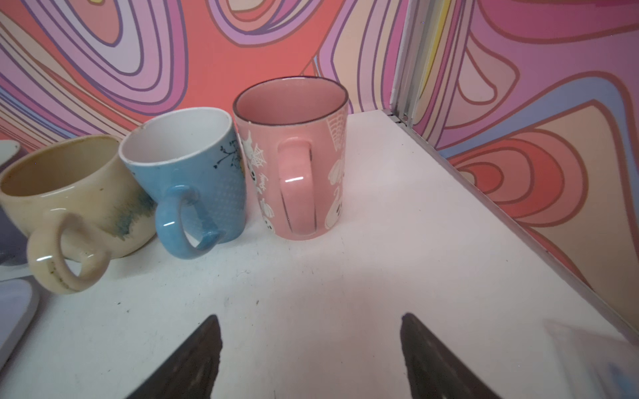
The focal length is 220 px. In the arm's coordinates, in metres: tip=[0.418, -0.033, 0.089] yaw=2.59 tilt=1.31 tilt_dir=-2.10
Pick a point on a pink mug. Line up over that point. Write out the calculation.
Pink mug: pixel (294, 145)
Going straight down, the gripper lands at: (312, 375)
Gap right in the image ~ -0.003 m
Gap up in the image ~ 0.085 m
Image right, in the arm's axes = (cos(yaw), sin(yaw)) = (cos(2.59), sin(2.59)) = (-0.852, 0.524)
Image up, in the arm's axes = (-sin(yaw), cos(yaw)) = (-0.524, -0.852)
Move = gap right * image right + gap up * image up = -0.003 * (-0.852, 0.524) + 0.085 * (-0.524, -0.852) = (-0.042, -0.074) m
Target = tip + move = (0.418, -0.033) + (-0.042, -0.074) = (0.376, -0.107) m
Length of the move = sqrt((-0.042)**2 + (-0.074)**2) = 0.085 m
Lined up to begin with (within 0.02 m)? 0.085 >= 0.02, so no
